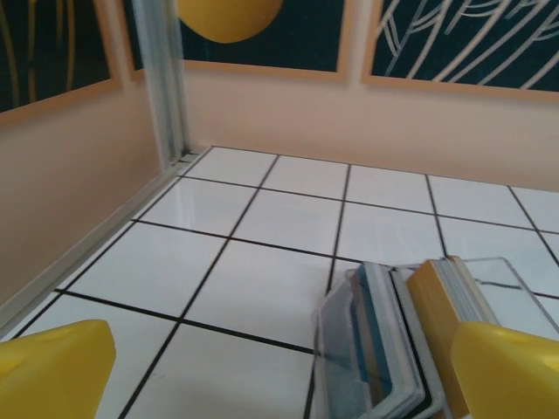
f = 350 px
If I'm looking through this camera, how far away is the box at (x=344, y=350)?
about 0.197 meters
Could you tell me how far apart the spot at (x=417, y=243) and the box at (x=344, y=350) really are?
about 0.172 meters
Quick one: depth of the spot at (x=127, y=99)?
about 0.430 meters
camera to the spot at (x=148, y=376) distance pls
about 0.212 meters
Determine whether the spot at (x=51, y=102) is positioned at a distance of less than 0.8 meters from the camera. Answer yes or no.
yes
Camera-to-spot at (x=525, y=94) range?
about 0.400 meters
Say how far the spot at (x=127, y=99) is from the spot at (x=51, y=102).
about 0.115 meters
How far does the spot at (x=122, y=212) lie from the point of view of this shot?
about 0.372 meters
